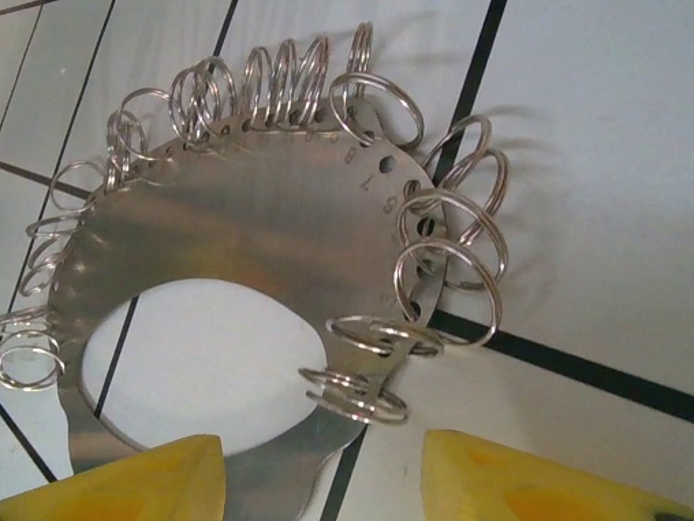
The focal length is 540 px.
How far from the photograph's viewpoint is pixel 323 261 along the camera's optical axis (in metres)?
0.130

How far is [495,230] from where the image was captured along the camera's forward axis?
104mm

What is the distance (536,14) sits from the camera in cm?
11.2

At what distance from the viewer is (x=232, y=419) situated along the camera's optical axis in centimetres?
13.7

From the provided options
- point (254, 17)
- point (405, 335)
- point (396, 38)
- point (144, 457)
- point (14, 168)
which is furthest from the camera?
point (14, 168)

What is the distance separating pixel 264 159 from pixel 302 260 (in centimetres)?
3.5

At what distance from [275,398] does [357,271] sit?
3.7 centimetres

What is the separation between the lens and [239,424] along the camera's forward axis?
0.442ft

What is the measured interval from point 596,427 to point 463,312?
0.099 feet

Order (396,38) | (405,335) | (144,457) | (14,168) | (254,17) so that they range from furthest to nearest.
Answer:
1. (14,168)
2. (254,17)
3. (396,38)
4. (405,335)
5. (144,457)

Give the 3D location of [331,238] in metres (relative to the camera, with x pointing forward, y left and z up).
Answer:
(0.130, 0.004, 0.005)

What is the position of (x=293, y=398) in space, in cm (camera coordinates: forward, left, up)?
(12.7, 1.3, -3.2)

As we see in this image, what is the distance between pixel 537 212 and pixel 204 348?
95 mm

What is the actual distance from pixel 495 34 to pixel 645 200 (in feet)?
0.160

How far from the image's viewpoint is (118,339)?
0.178 metres

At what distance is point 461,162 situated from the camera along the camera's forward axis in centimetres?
11.4

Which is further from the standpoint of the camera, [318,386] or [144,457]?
[318,386]

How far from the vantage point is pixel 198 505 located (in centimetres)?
7.7

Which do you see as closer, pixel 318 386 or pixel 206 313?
pixel 318 386

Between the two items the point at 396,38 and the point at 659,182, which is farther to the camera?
the point at 396,38

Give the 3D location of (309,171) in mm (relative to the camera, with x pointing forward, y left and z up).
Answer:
(139, 10, 23)

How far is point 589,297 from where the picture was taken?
9.4 cm

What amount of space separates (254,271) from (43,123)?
192 millimetres
